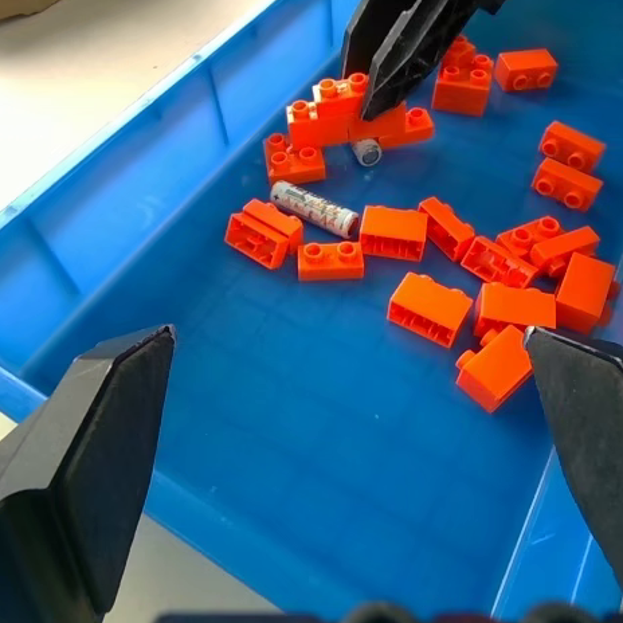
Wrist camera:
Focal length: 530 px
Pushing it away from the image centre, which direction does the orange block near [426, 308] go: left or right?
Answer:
Right.
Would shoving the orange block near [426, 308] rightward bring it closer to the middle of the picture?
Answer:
No.
